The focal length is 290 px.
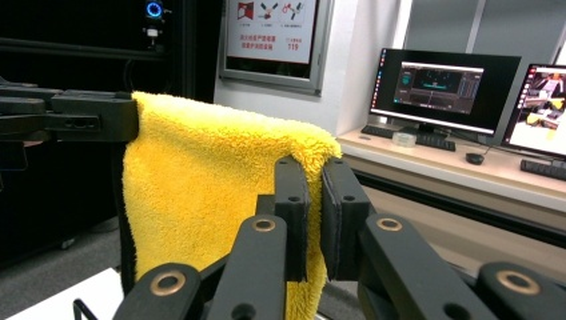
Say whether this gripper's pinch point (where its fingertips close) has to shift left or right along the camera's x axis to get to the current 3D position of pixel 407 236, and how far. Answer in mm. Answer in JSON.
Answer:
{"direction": "right", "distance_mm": 19}

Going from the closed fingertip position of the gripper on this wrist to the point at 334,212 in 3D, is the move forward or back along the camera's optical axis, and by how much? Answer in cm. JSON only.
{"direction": "back", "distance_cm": 3.6}

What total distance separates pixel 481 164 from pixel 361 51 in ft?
2.31

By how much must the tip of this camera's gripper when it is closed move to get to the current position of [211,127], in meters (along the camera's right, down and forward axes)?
(-0.041, -0.021, 0.020)

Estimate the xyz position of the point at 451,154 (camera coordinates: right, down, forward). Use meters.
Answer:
(0.738, -0.025, 1.258)

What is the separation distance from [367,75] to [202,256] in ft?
4.95

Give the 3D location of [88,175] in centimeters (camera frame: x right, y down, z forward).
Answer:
(-100.3, 8.1, 149.3)

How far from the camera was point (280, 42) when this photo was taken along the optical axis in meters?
1.39

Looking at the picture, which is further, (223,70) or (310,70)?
(223,70)

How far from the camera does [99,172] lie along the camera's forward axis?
1.54m

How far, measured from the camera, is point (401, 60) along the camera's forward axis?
59.62 inches

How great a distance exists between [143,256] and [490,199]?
1203 millimetres

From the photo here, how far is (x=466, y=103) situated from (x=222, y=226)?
1.56m

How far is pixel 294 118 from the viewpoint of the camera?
1.45 m

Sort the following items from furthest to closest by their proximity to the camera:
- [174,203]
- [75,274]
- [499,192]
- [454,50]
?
[454,50], [75,274], [499,192], [174,203]

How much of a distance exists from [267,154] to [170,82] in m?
1.50

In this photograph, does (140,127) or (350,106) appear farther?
(350,106)

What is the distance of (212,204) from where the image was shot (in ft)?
0.48

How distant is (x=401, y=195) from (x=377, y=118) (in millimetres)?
892

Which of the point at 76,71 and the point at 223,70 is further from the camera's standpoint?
the point at 223,70

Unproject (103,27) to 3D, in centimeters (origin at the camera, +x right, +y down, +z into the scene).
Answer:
(-74.2, -54.9, 119.2)

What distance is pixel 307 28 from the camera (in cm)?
129.9

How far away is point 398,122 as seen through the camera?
5.606 feet

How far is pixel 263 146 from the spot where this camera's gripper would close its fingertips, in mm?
20

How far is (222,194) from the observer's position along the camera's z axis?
0.14m

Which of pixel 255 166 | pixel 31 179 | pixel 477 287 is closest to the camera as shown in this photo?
pixel 477 287

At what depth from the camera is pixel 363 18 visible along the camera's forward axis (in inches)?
50.07
